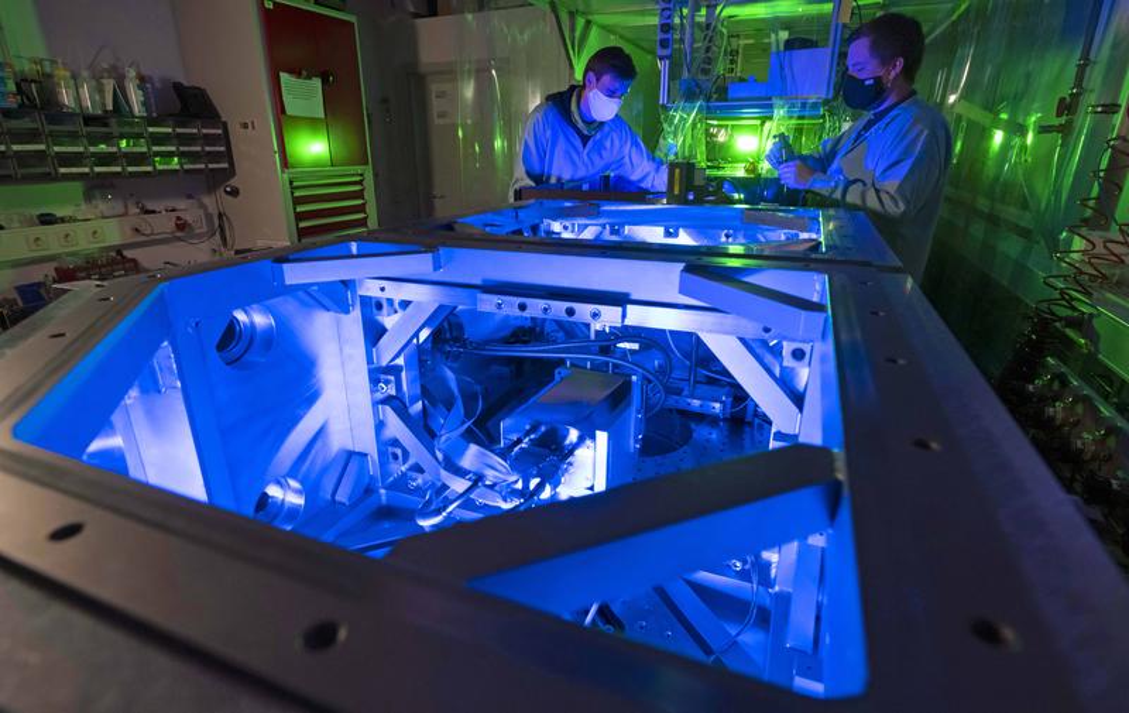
How far is the man wearing black face mask at <882, 143> from me, looking through this camera?
A: 2.216 m
B: 4.674 m
Answer: A
Next, the distance between the man wearing black face mask at <882, 143> and the metal bracket at <357, 267>.
A: 1.158 m
B: 1.780 m
C: 0.491 m
D: 0.754 m
Answer: B
The spot at pixel <366, 415> or the metal bracket at <357, 267>: which one is farther away from the camera?
A: the spot at pixel <366, 415>
B: the metal bracket at <357, 267>
Answer: A
Depth to the spot at pixel <209, 568>, please.
A: 2.073 m
B: 0.881 m
C: 0.575 m
D: 1.352 m
Answer: C
